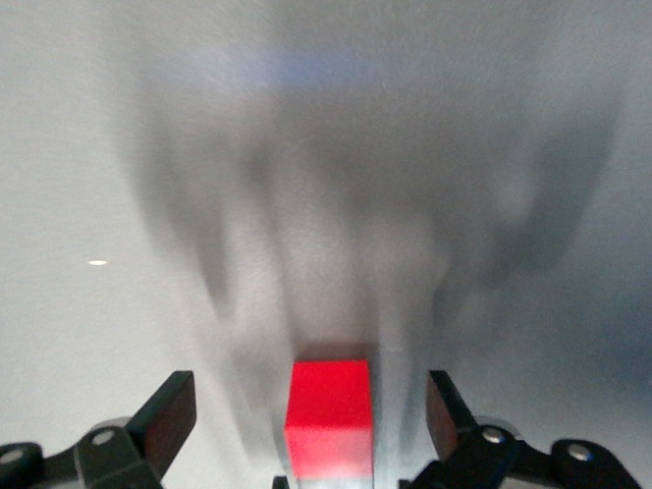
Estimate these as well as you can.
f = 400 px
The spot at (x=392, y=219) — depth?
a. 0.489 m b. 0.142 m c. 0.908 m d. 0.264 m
b
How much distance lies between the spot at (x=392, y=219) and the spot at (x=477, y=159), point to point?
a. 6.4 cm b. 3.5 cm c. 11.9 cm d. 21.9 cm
b
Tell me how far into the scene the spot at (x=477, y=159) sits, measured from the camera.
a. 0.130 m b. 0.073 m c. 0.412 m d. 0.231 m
a
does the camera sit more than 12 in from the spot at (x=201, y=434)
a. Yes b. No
b
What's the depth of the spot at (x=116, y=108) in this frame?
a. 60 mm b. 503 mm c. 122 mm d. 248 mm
c
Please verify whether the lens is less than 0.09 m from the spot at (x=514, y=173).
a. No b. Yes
a
